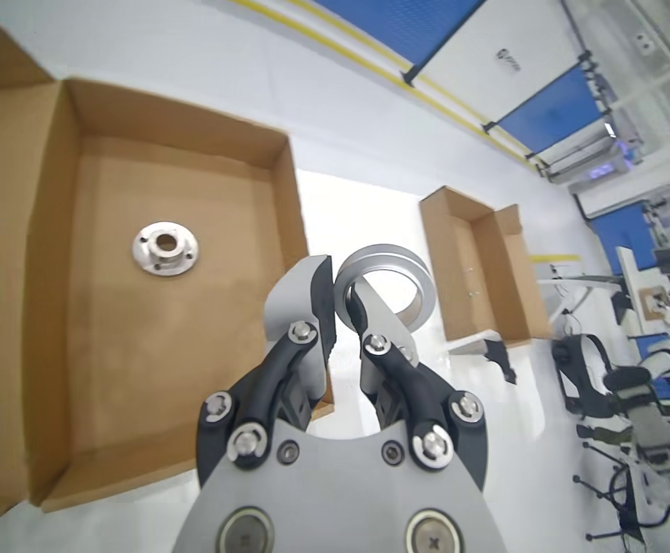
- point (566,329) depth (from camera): 2.77 m
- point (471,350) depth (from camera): 0.43 m
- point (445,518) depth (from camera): 0.05 m
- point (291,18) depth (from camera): 1.43 m
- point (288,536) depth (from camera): 0.05 m
